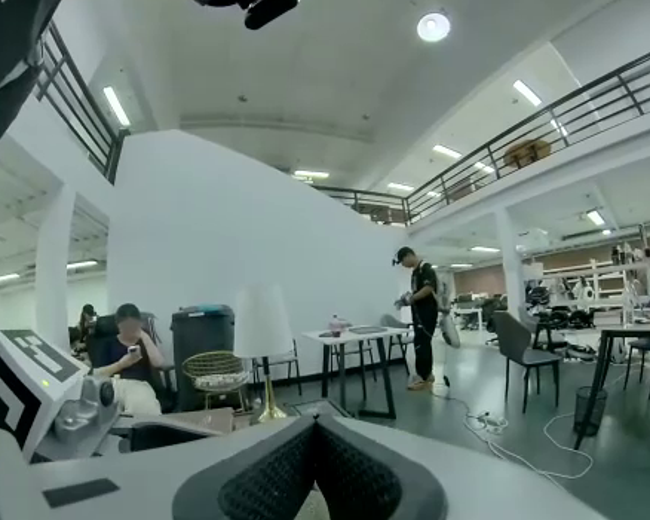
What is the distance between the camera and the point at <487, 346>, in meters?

3.551

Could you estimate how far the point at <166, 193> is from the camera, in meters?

2.442

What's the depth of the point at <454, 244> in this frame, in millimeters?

5494

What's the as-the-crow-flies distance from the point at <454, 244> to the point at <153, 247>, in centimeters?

624.0

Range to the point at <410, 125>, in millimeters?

5115

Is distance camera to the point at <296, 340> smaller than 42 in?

no

